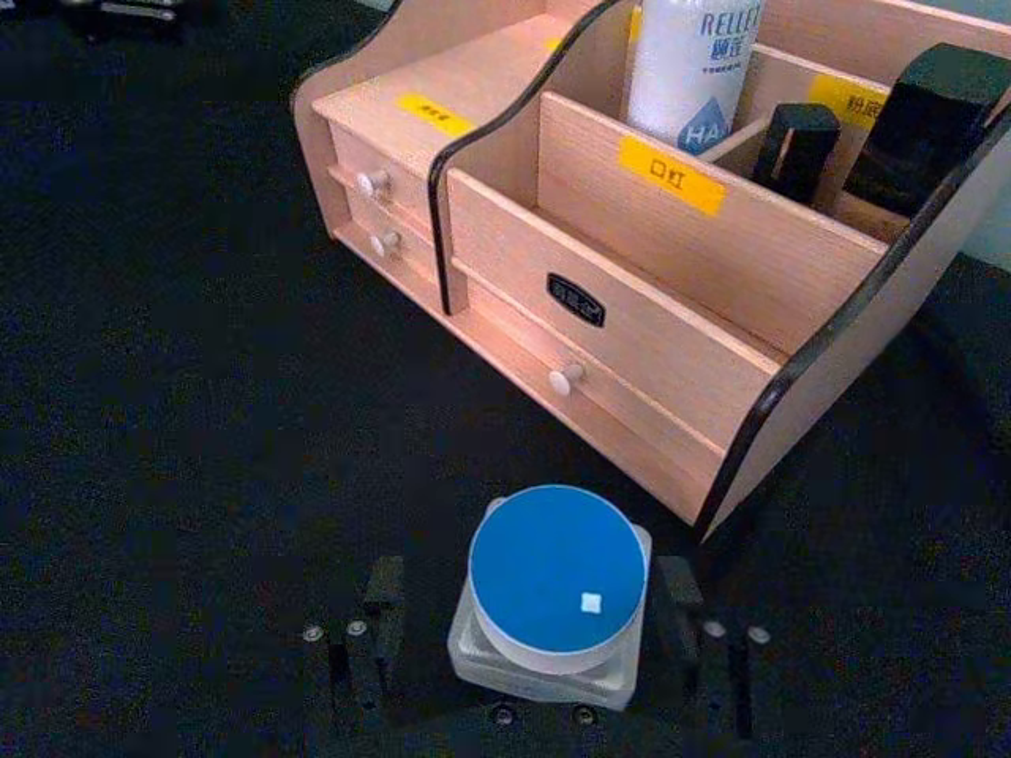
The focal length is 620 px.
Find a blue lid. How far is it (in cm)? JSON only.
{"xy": [556, 556], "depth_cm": 17.8}
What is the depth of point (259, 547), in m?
0.252
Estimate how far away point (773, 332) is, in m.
0.249
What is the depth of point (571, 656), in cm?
16.2
